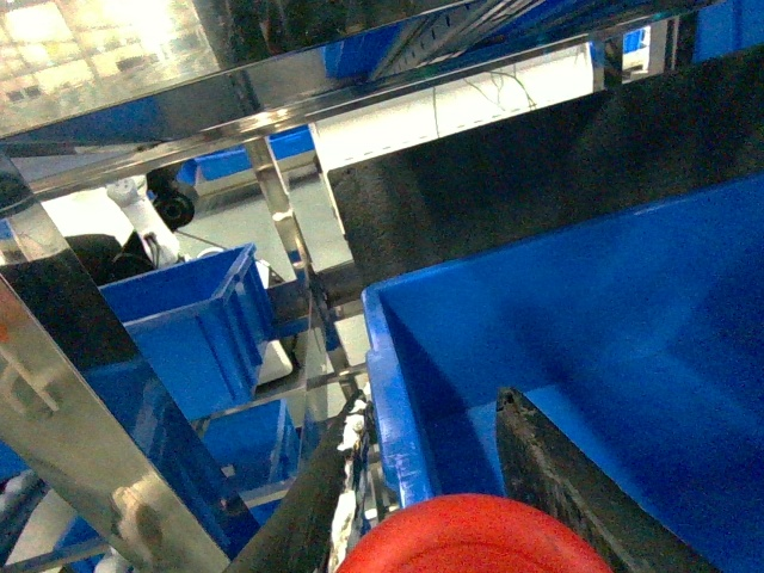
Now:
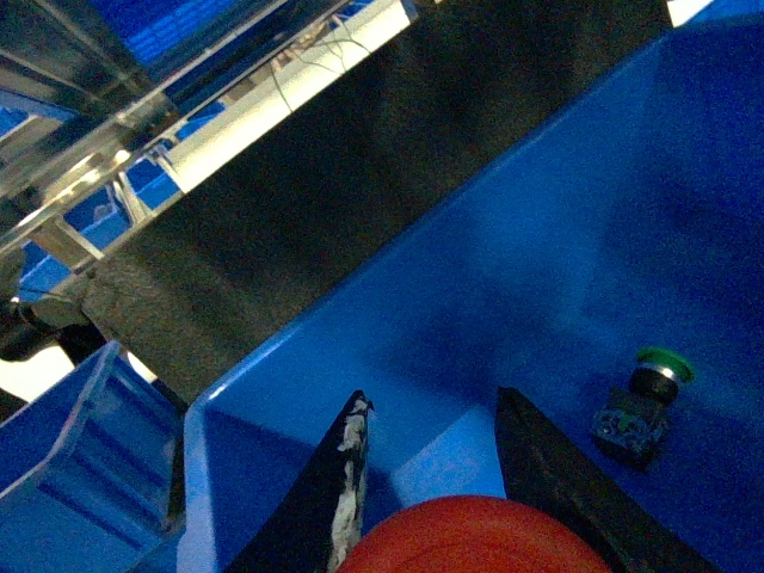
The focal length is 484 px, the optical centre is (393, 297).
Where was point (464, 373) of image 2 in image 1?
[557, 354]
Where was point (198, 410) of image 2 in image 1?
[375, 290]
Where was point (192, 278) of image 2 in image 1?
[408, 201]
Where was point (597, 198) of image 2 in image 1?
[715, 263]
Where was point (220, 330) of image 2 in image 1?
[407, 244]
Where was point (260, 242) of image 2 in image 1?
[461, 195]
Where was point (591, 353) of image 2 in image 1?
[664, 378]
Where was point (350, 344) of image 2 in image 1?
[490, 292]
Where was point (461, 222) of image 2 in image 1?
[606, 237]
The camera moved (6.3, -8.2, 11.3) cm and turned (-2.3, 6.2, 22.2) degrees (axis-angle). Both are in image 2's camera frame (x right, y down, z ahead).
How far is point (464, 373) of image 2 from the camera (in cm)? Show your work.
In image 1: (557, 354)
Lens distortion: small
With the camera's turn undone = (557, 354) rotated by (2.3, -6.2, -22.2) degrees = (507, 279)
Parallax in y = 279 - 373 = -94 px
Pixels from centre = 279 - 297 = -18 px
Depth = (focal length · move down - pixels from centre · move ahead) / parallax = (484 · (-8.2) - (-18) · 11.3) / (-94) = (-3968.8 - (-203.4)) / (-94) = -3765.4 / (-94) = 40.1 cm
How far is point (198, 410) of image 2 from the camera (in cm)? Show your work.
In image 1: (375, 290)
Lens distortion: small
With the camera's turn undone = (375, 290) rotated by (2.3, -6.2, -22.2) degrees = (318, 288)
Parallax in y = 288 - 410 = -122 px
Pixels from centre = 288 - 297 = -9 px
Depth = (focal length · move down - pixels from centre · move ahead) / parallax = (484 · (-8.2) - (-9) · 11.3) / (-122) = (-3968.8 - (-101.7)) / (-122) = -3867.1 / (-122) = 31.7 cm
